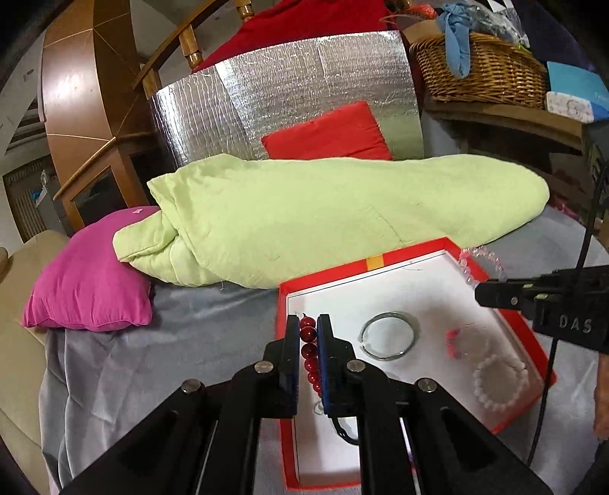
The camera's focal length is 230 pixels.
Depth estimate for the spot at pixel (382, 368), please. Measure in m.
Looks like 0.215 metres.
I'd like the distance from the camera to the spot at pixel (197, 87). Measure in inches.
23.9 inches, roughly.
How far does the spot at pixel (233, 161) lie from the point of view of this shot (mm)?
It's about 444 millimetres away.
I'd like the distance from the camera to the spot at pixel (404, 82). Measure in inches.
Estimated at 24.9 inches.
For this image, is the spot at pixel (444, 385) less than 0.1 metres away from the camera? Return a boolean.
false
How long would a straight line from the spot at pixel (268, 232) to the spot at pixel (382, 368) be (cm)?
Close to 21.2 centimetres.
